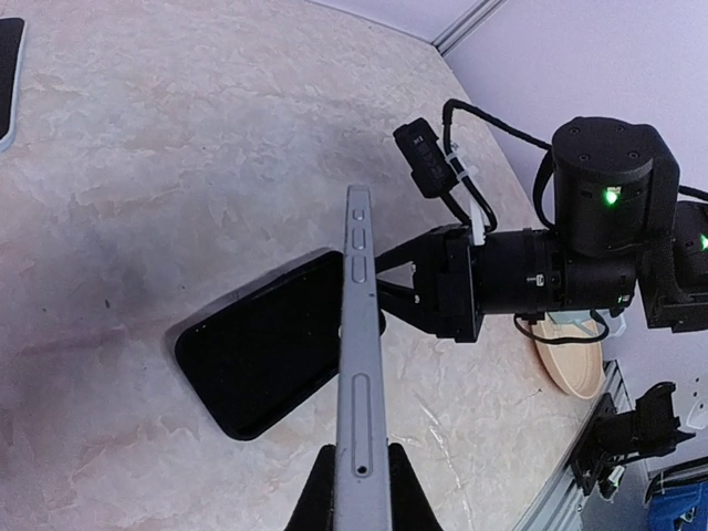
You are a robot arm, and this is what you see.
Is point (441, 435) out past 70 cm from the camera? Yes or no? no
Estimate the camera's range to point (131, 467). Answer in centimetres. 16.7 cm
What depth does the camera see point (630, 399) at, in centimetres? 60.0 cm
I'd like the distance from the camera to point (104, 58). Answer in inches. 9.9 in
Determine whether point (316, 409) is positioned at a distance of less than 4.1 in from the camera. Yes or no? no
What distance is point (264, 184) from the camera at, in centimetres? 30.1 cm
